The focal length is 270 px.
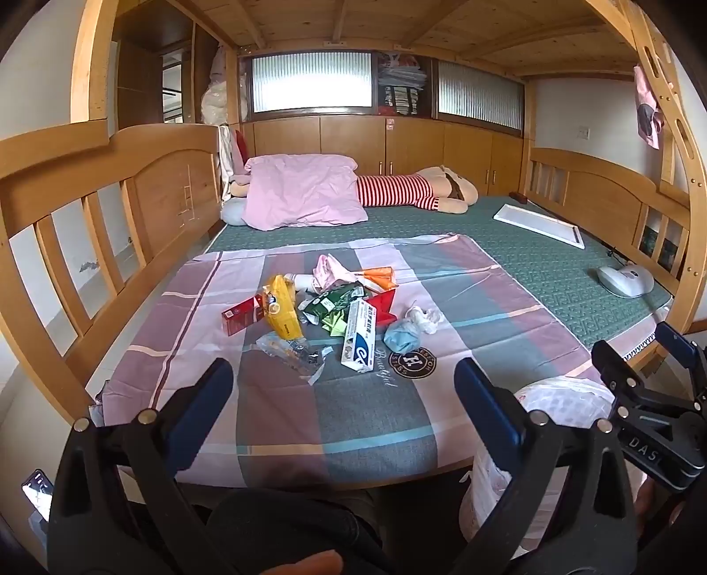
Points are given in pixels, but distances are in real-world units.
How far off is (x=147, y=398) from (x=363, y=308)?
414 millimetres

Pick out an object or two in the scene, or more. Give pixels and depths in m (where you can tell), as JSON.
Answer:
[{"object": "blue wad", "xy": [401, 336], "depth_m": 0.447}, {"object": "red box", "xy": [241, 314], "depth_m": 0.478}, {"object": "clear wrapper", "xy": [292, 354]}, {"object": "crumpled white tissue", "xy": [424, 319], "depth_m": 0.477}, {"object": "yellow packet", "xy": [283, 312], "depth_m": 0.435}, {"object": "white toothpaste box", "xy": [359, 336], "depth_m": 0.435}]

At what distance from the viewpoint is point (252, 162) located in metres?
1.073

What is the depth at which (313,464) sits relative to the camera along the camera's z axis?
0.294 meters

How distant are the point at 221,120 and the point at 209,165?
0.532 m

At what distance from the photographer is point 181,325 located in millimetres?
508

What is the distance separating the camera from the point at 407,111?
145.7 cm

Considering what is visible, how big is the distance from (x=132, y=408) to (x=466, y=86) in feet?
6.906

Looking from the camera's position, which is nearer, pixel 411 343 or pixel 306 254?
pixel 411 343

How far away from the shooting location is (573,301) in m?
0.547

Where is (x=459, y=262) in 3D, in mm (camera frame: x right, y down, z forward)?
(339, -62, 734)

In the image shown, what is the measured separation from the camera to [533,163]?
142.4 cm

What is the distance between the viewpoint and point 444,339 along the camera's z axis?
476 mm

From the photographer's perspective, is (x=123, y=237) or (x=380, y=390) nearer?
(x=380, y=390)

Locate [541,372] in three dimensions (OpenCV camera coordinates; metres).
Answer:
(0.362, 0.160, 0.376)

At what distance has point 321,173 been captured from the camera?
3.631ft

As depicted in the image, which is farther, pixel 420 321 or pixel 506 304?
pixel 506 304

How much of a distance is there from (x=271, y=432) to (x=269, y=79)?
1.690 metres
